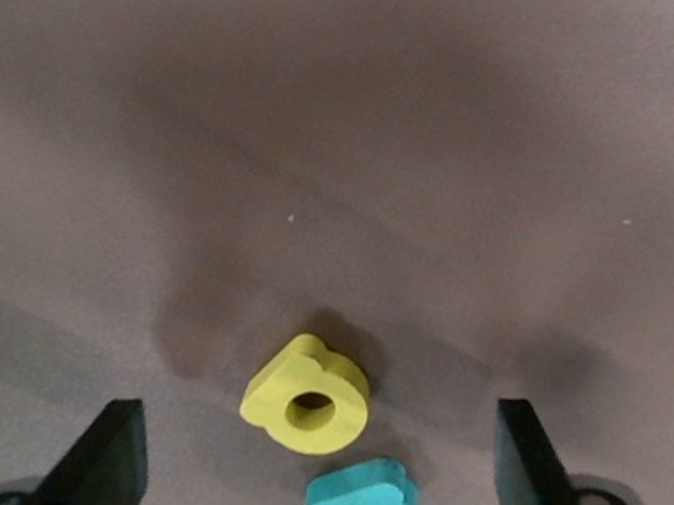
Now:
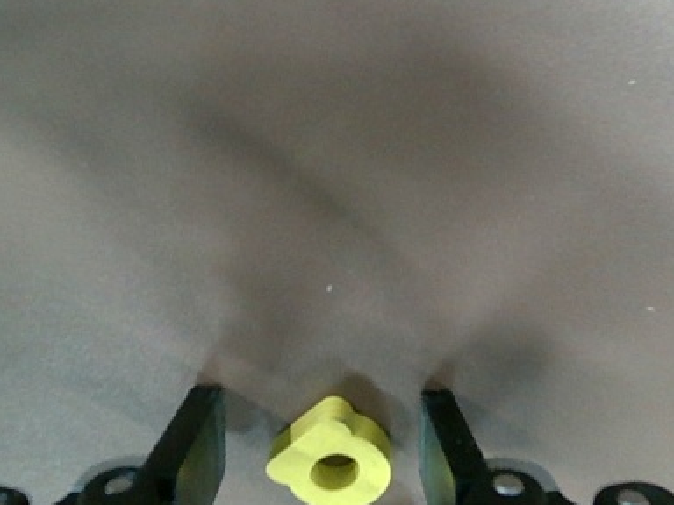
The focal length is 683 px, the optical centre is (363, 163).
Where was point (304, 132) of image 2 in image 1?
[244, 49]
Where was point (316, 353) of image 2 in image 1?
[282, 287]
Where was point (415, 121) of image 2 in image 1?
[357, 29]
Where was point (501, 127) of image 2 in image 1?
[448, 29]
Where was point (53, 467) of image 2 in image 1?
[33, 421]
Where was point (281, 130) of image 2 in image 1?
[220, 48]
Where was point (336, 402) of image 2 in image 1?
[307, 339]
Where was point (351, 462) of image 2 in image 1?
[327, 400]
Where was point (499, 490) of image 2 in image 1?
on the gripper
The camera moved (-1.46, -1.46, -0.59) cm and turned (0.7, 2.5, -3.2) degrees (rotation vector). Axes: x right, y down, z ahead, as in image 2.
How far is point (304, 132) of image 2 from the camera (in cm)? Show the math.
In image 1: (244, 49)
Lens distortion: small
Corrected for the turn = (244, 49) rotated by (-0.7, -2.5, 3.2) degrees = (220, 49)
Disparity in x = 220 - 304 = -84 px
Pixels from centre = 220 - 363 = -143 px
Depth = (focal length × move right - pixels from centre × move ahead) / disparity = (683 × (-1.46) - (-143) × (-0.59)) / (-84) = (-997.18 - 84.37) / (-84) = -1081.55 / (-84) = 12.9 cm
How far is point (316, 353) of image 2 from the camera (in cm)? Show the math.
In image 1: (282, 287)
Lens distortion: small
Corrected for the turn = (282, 287) rotated by (-0.7, -2.5, 3.2) degrees = (244, 291)
Disparity in x = 244 - 316 = -72 px
Pixels from centre = 244 - 363 = -119 px
Depth = (focal length × move right - pixels from centre × move ahead) / disparity = (683 × (-1.46) - (-119) × (-0.59)) / (-72) = (-997.18 - 70.21) / (-72) = -1067.39 / (-72) = 14.8 cm
